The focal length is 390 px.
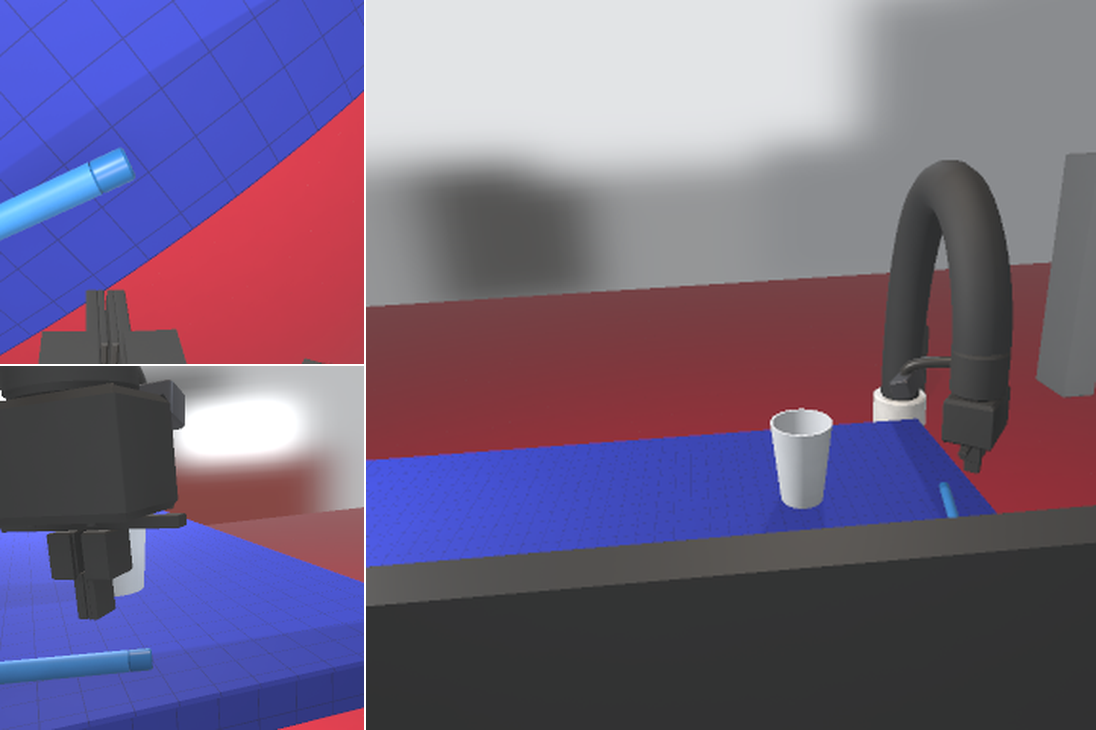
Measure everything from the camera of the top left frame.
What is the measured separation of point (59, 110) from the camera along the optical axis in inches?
5.22

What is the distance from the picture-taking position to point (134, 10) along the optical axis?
0.127 m

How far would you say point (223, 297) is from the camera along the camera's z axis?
3.604 ft

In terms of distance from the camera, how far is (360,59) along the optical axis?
6.20 inches

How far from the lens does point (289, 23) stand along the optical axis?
14.3cm

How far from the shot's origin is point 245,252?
1.056 meters

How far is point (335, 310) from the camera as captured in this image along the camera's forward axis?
1.268 m

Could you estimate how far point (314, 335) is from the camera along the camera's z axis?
1289mm
